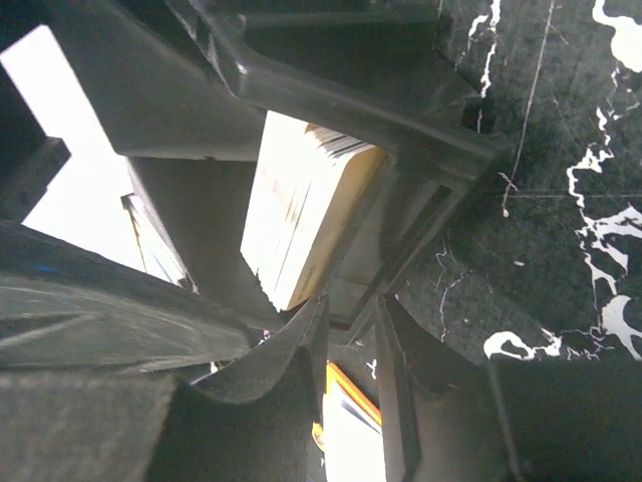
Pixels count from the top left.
Q: i need the depth for the surface at (299, 277)
Round it. Reply in plain English.
A: The surface at (299, 277) appears at a camera distance of 15 cm.
Q: Are the camera and the surface at (291, 329) separated by more than 20 cm? (yes/no)
A: no
Q: Please give distance of the surface at (498, 126) from the surface at (76, 258). Round it. Reply in plain English.
A: The surface at (498, 126) and the surface at (76, 258) are 12 cm apart.
Q: What's the 3D distance the surface at (575, 356) to the surface at (291, 329)? Round it. Reply in plain English.
A: The real-world distance between the surface at (575, 356) and the surface at (291, 329) is approximately 9 cm.
Q: Which is the more distant of the surface at (76, 258) and the surface at (478, 201)? Reply in plain English.
A: Seen from the camera, of the surface at (76, 258) and the surface at (478, 201) the further one is the surface at (478, 201).
